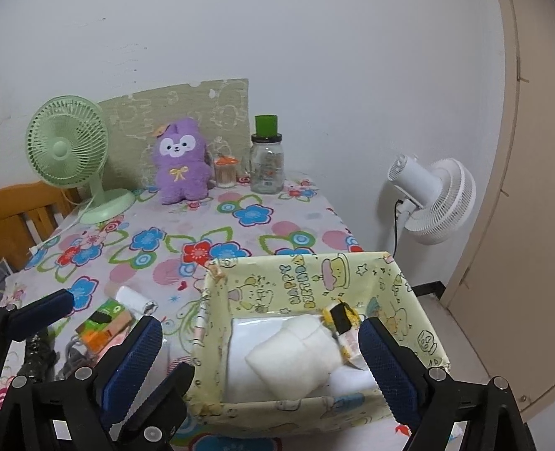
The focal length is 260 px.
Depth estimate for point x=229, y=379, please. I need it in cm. It's about 22.3 centimetres away.
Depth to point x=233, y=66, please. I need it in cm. Roughly 57.5 centimetres from the viewpoint.
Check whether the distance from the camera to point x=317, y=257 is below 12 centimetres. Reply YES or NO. NO
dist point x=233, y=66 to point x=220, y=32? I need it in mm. I'd say 108 millimetres.
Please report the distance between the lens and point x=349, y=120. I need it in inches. I'd estimate 27.5 inches.
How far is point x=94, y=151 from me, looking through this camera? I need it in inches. 16.7 inches, roughly.
